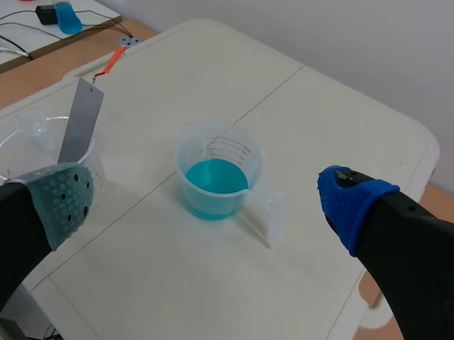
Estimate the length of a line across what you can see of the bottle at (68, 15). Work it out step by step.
Physical size ≈ 5.3 cm
Opposite edges: (58, 18), (75, 14)
Size in pixels = √((75 − 58)² + (18 − 14)²) = 17 px
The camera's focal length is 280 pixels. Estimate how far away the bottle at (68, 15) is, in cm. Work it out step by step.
Depth = focal length × physical size ÷ size in pixels = 280 × 5.3 ÷ 17 = 87.3 cm
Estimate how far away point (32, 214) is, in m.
0.084
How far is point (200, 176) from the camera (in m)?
0.344
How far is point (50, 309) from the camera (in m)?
0.266
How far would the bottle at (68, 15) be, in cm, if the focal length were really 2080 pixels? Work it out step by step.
Depth = focal length × physical size ÷ size in pixels = 2080 × 5.3 ÷ 17 = 648.5 cm
